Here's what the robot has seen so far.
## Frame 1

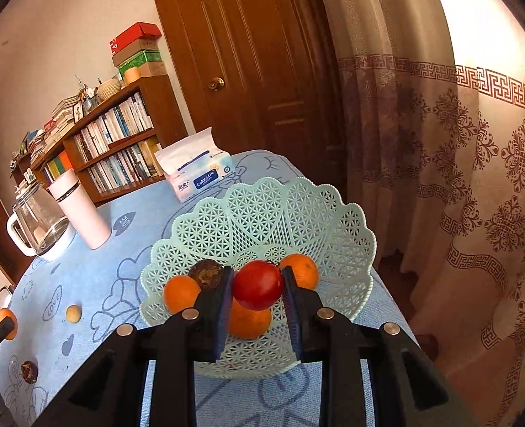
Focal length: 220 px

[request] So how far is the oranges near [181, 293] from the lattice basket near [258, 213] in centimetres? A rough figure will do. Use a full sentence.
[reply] The distance separating the oranges near [181, 293] and the lattice basket near [258, 213] is roughly 14cm.
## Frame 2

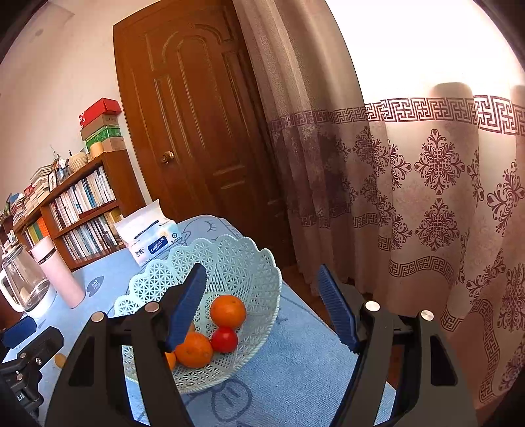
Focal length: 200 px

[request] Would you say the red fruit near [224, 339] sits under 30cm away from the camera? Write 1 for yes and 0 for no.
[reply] 1
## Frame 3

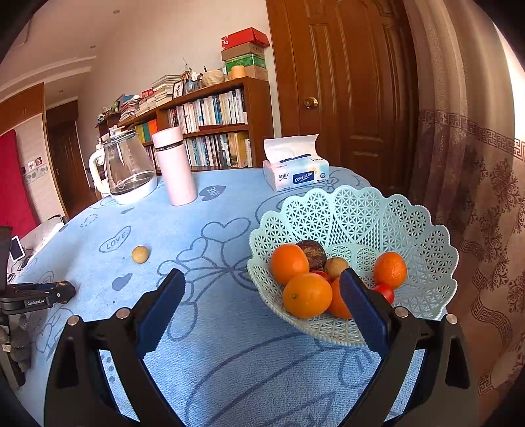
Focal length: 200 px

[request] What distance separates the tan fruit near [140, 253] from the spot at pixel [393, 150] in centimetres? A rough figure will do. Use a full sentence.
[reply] Taking depth into account, the tan fruit near [140, 253] and the spot at pixel [393, 150] are 116cm apart.
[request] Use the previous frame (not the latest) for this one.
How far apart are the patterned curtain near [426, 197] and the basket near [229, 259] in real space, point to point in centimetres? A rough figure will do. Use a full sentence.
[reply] The vector from the patterned curtain near [426, 197] to the basket near [229, 259] has a length of 44cm.
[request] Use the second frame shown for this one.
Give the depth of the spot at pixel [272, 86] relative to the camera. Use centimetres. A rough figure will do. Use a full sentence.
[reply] From the lens, the spot at pixel [272, 86] is about 65cm away.
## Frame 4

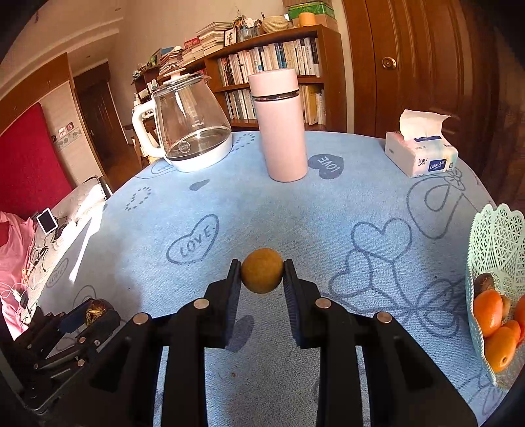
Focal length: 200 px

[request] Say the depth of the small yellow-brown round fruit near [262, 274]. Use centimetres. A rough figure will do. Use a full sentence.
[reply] The camera sees the small yellow-brown round fruit near [262, 274] at a depth of 11cm.
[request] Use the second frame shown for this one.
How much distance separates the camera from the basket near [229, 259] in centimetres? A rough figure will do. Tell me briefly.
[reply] The depth at the basket near [229, 259] is 27cm.
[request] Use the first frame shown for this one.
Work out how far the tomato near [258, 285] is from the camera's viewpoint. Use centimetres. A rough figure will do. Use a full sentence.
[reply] Looking through the camera, the tomato near [258, 285] is about 10cm away.
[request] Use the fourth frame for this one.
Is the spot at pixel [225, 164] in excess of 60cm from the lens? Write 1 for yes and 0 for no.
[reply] 0
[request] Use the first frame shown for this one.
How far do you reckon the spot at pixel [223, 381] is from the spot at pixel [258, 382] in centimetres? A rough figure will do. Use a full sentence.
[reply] The spot at pixel [223, 381] and the spot at pixel [258, 382] are 3cm apart.
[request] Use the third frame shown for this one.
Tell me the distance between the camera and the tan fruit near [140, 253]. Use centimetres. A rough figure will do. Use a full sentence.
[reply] From the lens, the tan fruit near [140, 253] is about 25cm away.
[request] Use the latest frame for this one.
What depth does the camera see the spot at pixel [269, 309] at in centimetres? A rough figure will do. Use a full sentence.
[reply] The spot at pixel [269, 309] has a depth from the camera of 17cm.
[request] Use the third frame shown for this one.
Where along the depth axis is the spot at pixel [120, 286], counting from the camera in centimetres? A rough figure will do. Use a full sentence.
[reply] The estimated depth of the spot at pixel [120, 286] from the camera is 21cm.
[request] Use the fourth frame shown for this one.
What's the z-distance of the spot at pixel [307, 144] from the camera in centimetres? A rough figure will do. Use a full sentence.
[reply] The camera sees the spot at pixel [307, 144] at a depth of 38cm.
